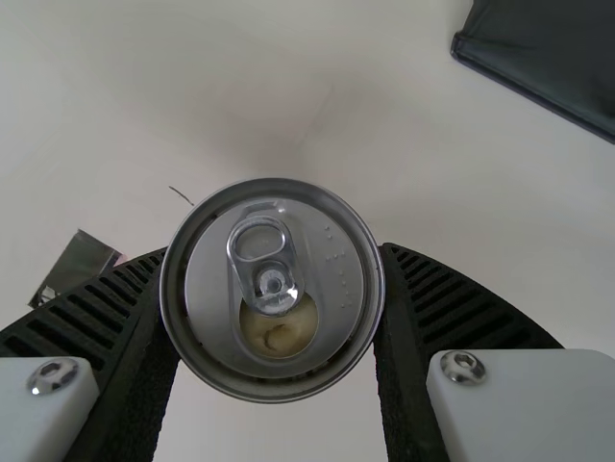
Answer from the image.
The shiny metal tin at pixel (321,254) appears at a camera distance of 9.5 cm.
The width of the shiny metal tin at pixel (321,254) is 5.4 cm.
